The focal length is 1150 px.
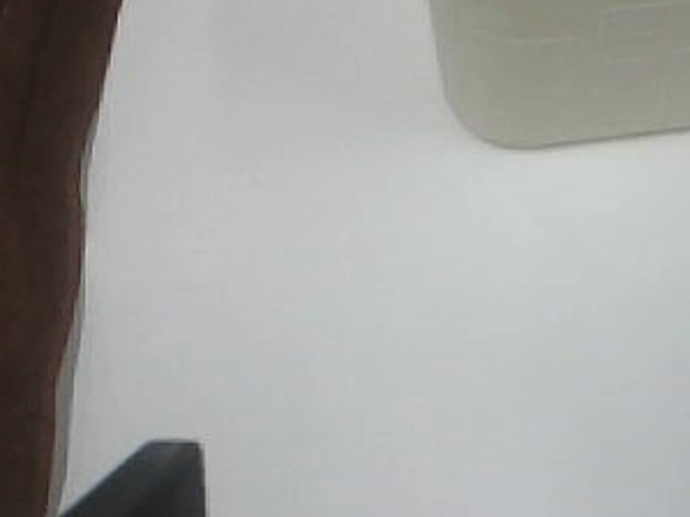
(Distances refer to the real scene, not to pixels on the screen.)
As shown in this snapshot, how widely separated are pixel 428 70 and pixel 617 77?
94 mm

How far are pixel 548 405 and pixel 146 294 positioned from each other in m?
0.150

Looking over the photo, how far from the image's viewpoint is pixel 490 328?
408 millimetres

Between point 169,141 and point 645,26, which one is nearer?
point 645,26

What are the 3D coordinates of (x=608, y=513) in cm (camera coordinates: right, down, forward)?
(8.5, 8.2, 36.8)

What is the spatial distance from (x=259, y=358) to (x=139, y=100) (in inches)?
5.18

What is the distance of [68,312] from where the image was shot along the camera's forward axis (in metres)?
0.425

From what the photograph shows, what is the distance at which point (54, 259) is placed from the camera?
0.437 m

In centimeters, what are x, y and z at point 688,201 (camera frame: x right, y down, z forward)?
(13.1, -2.1, 42.9)

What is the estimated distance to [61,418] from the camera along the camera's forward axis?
0.408 m

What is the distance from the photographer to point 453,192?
0.441 m

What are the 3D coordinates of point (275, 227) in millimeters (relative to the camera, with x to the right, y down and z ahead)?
(-26, -12, 440)

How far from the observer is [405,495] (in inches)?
14.92

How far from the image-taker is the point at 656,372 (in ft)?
1.289

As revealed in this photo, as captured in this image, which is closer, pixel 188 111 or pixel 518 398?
pixel 518 398

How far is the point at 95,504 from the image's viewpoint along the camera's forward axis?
0.338 ft

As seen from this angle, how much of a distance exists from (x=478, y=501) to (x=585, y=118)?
15.0 centimetres

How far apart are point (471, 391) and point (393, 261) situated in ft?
0.197

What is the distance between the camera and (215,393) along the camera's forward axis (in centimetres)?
40.5

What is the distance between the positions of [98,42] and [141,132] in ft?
0.169
